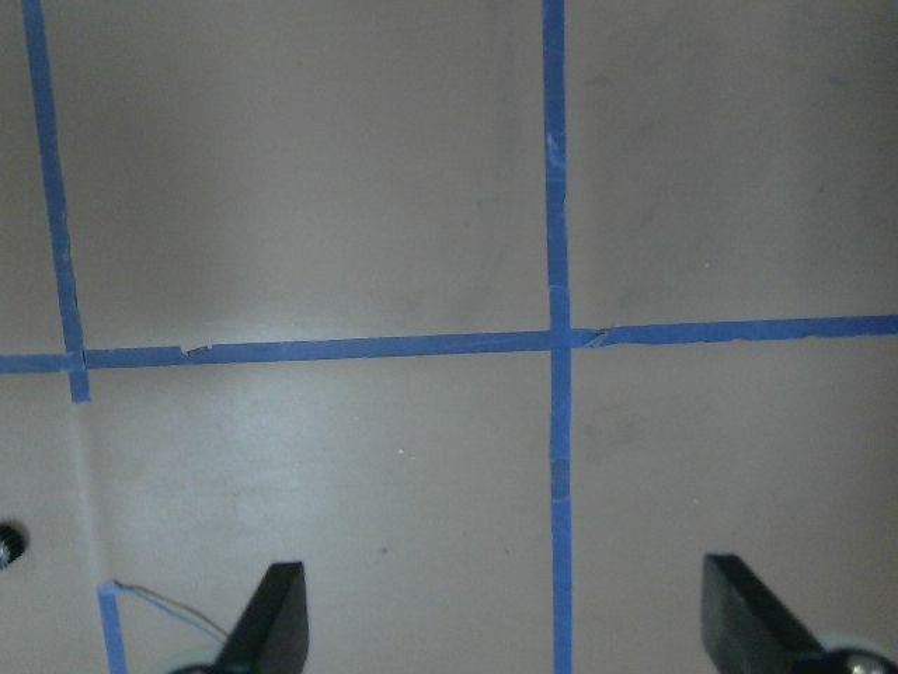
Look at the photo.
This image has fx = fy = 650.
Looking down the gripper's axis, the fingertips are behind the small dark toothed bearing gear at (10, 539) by 0.178 metres.
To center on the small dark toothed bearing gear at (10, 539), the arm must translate left.
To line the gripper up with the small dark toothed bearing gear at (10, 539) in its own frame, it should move 0.248 metres left and 0.071 metres down.
